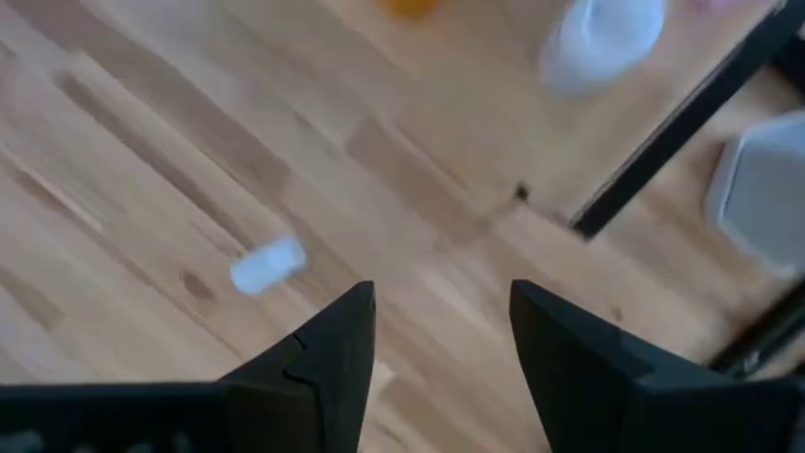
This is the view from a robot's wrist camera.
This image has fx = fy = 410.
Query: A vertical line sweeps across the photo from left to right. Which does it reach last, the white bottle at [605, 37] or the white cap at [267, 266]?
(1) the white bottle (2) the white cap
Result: 1
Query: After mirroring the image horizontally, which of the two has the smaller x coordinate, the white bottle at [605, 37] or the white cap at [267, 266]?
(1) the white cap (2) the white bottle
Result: 2
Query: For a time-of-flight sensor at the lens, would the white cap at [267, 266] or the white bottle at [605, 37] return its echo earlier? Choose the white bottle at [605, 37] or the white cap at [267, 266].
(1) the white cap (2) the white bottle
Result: 2
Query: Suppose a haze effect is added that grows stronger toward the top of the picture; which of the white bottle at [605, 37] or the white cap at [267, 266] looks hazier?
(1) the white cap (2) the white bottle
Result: 2
